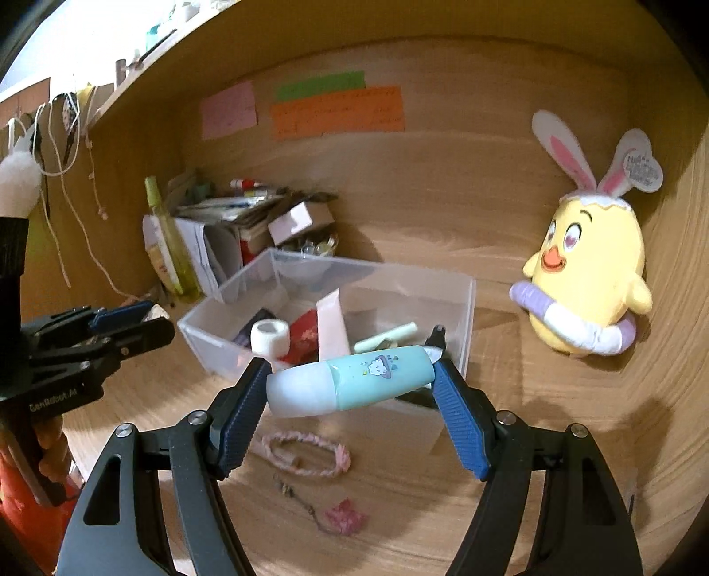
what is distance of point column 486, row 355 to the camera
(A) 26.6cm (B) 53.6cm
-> (A)
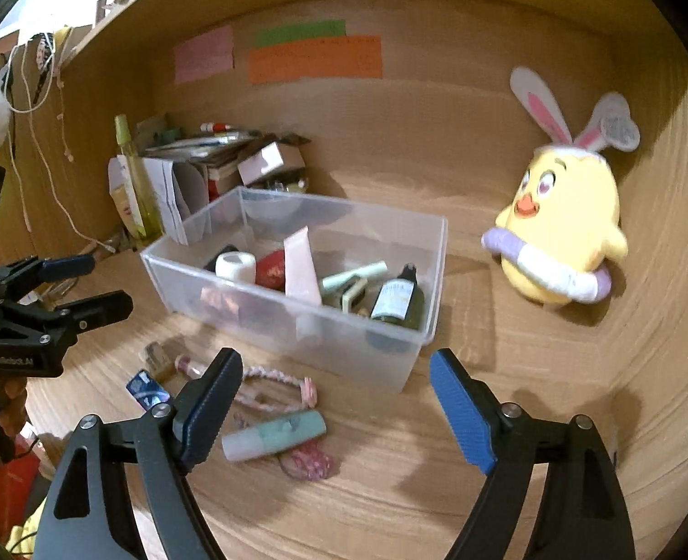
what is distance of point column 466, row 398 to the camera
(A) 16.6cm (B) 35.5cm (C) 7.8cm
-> (C)
